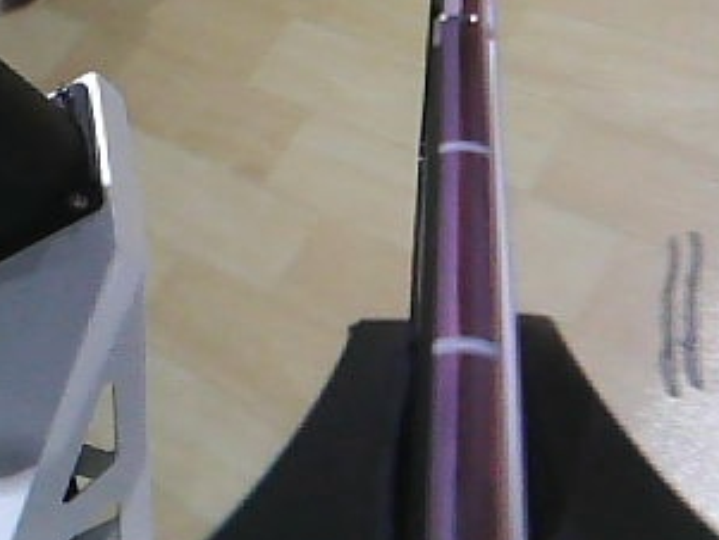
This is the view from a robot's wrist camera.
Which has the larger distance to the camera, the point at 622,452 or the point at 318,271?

The point at 318,271.

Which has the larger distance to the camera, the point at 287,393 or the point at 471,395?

The point at 287,393.

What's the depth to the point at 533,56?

1.46 m.

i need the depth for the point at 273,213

1.53 m.

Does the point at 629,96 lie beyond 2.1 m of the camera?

No.

